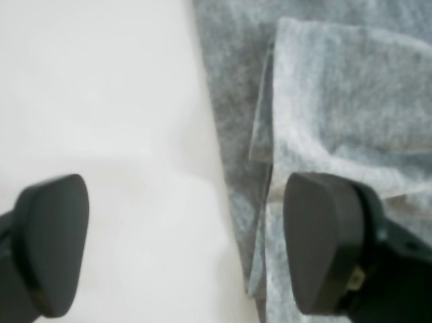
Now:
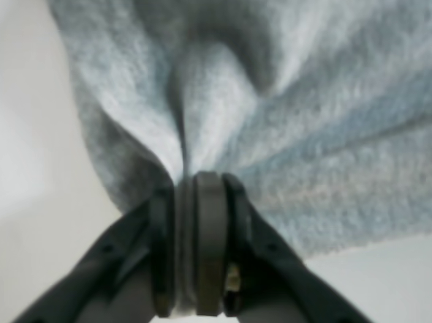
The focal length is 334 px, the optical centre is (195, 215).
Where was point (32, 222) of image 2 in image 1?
[172, 271]
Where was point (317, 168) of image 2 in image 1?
out of view
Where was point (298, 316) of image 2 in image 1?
on the gripper
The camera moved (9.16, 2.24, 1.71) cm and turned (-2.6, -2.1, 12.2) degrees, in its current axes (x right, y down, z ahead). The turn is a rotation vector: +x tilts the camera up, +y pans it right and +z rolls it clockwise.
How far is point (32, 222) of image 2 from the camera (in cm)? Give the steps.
Match in image 1: (172, 271)
Lens distortion: small
Without the rotation = (172, 271) rotated by (2.6, 2.1, -12.2) degrees = (195, 258)
Shift in x = 195 - 32 = 163 px
Pixels from centre = 195 - 195 = 0 px
Depth = (focal length × move right - pixels from centre × move ahead) / shift = (334 × 9.16 - 0 × 1.71) / 163 = (3059.44 - 0) / 163 = 3059.44 / 163 = 18.8 cm
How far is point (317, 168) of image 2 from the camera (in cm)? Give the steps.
Match in image 1: out of view, so can't triangulate
Depth by eye ≈ 13.0 cm
